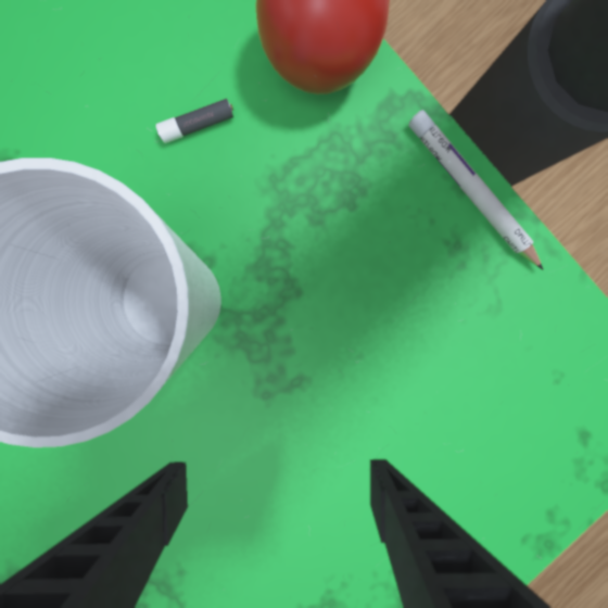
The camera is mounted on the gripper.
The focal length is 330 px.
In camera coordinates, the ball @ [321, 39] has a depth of 5.9 inches.
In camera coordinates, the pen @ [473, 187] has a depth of 7.8 inches.
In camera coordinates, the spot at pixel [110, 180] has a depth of 3.8 inches.
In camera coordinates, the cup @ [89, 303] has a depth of 6.7 inches.
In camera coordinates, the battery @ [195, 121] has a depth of 7.5 inches.
